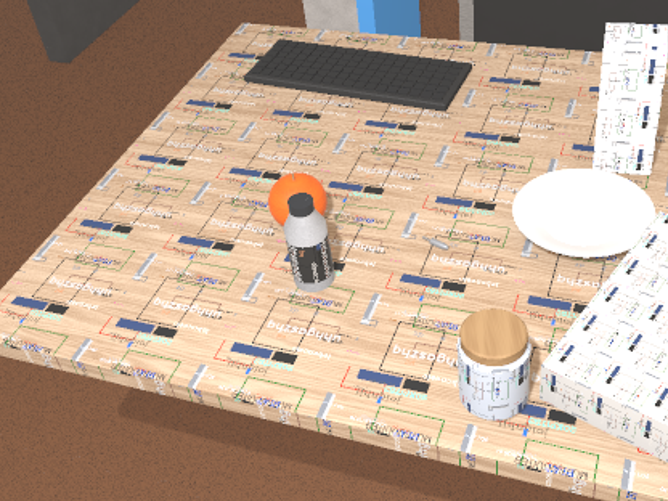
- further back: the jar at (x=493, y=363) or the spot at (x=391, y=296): spot at (x=391, y=296)
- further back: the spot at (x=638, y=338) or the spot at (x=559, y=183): spot at (x=559, y=183)
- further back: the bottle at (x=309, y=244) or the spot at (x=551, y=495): spot at (x=551, y=495)
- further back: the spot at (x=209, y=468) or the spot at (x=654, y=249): spot at (x=209, y=468)
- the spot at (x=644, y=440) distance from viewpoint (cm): 84.0
